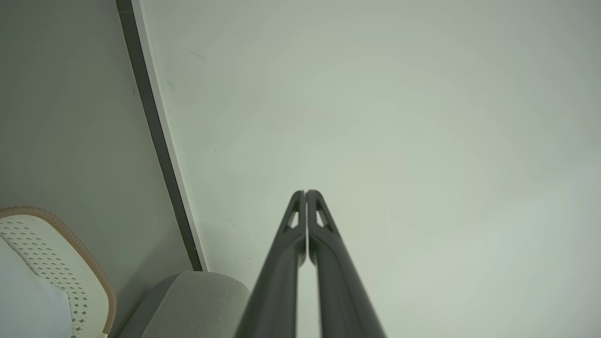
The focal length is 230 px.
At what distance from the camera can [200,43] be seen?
0.601m

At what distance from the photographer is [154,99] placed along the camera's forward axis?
2.164 feet

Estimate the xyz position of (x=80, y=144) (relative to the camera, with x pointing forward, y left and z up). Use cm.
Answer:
(49.0, 49.4, 7.8)

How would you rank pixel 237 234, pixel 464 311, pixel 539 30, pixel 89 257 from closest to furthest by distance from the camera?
pixel 89 257
pixel 539 30
pixel 237 234
pixel 464 311

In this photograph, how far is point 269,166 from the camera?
76.4 centimetres

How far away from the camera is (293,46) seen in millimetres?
597

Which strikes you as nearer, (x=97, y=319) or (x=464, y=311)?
(x=97, y=319)

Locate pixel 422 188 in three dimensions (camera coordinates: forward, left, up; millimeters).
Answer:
(778, -418, -33)

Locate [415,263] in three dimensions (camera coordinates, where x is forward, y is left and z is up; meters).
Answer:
(0.939, -0.475, -0.351)

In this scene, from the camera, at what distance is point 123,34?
58.8cm

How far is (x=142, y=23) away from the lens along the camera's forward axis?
1.872 feet

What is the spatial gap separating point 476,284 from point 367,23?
3.728ft

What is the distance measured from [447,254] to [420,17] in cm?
84.6

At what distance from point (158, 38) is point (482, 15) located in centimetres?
83.8

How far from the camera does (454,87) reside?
62.3 centimetres

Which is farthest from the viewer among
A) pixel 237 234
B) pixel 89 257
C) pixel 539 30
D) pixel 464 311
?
pixel 464 311

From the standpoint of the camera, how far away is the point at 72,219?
0.475 metres

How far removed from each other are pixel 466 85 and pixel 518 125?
22.4 centimetres

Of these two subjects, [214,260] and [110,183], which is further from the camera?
[214,260]

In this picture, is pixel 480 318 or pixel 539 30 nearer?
pixel 539 30

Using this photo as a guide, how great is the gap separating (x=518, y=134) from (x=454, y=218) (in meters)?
0.334

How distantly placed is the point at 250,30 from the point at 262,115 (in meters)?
0.219

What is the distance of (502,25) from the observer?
0.546 meters
